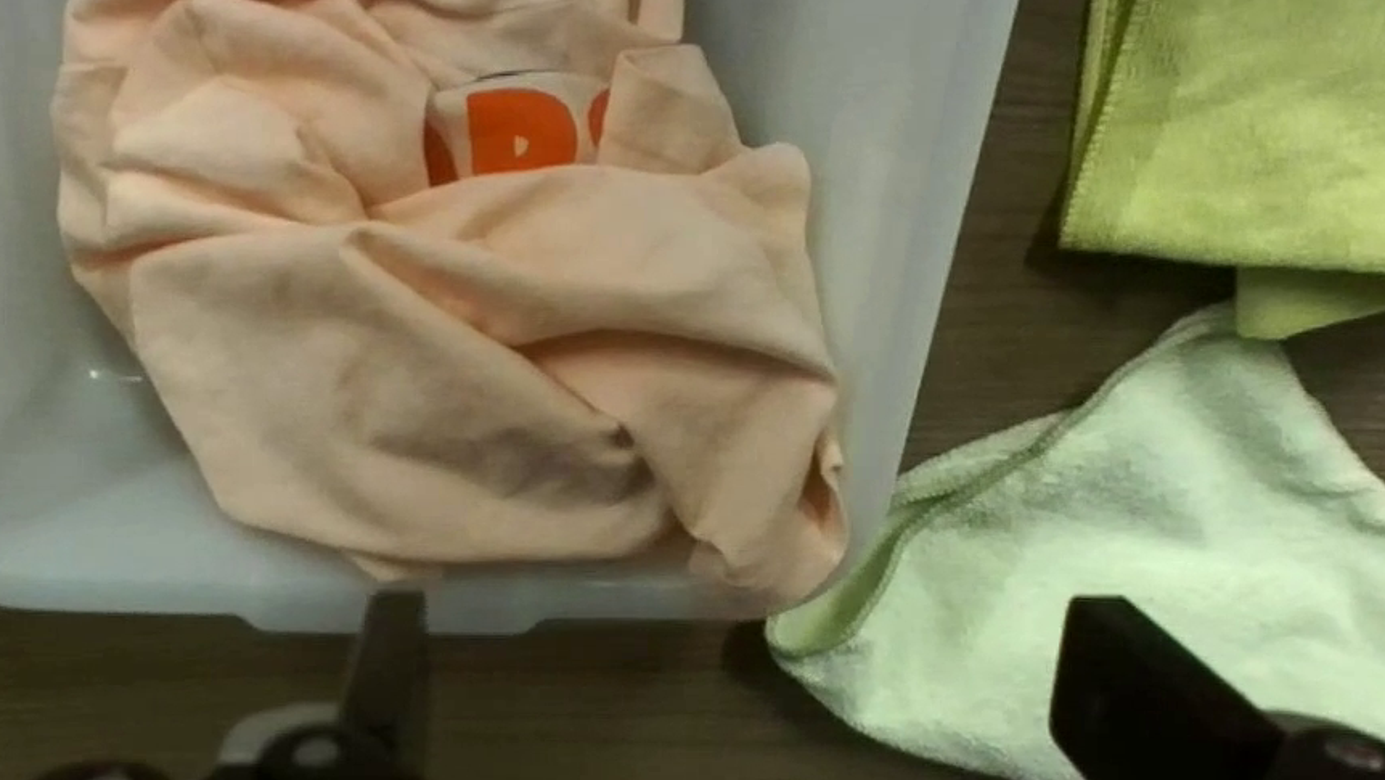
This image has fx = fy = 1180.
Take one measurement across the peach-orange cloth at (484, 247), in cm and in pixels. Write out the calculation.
True size ≈ 20.6 cm
Opposite edges: (69, 247), (805, 247)
Size in pixels = 805 - 69 = 736 px
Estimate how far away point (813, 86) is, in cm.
32.7
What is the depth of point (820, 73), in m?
0.323
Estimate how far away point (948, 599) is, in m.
0.442
